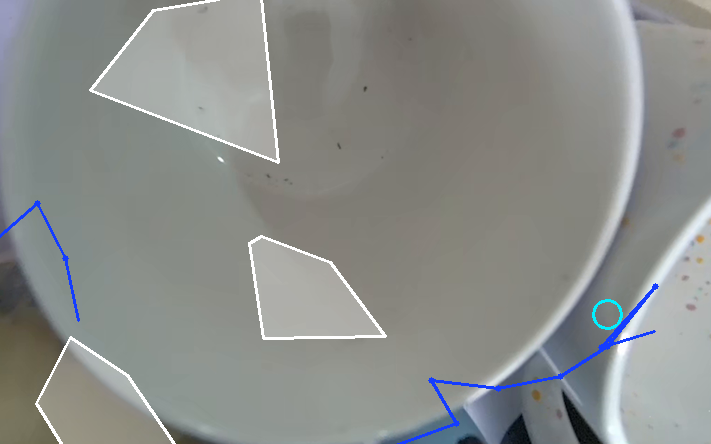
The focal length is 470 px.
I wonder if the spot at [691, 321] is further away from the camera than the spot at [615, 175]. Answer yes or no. yes
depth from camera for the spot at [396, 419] 81 mm
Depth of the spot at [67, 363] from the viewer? 91 mm
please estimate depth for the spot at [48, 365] 89 mm
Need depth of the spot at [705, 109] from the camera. 75 mm
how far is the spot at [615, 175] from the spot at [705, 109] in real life 21 mm
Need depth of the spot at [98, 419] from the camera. 86 mm
